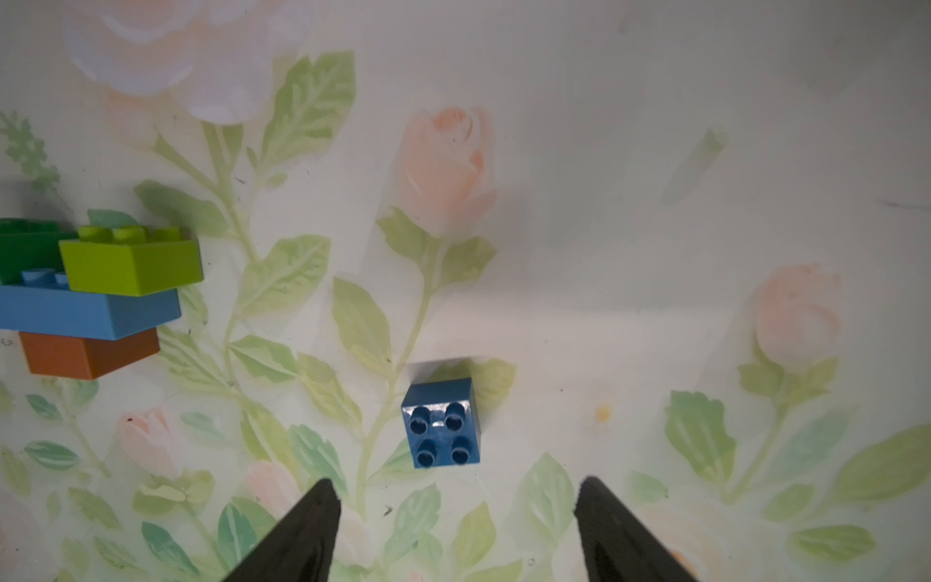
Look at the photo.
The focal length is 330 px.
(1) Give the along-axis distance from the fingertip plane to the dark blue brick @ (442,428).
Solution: 4.6 cm.
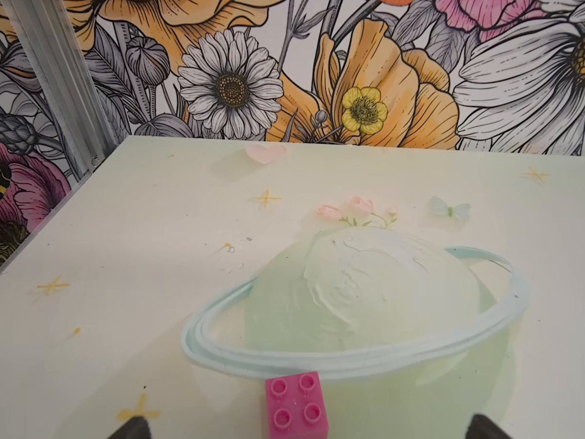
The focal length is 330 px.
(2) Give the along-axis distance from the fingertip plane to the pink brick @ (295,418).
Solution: 5.3 cm.
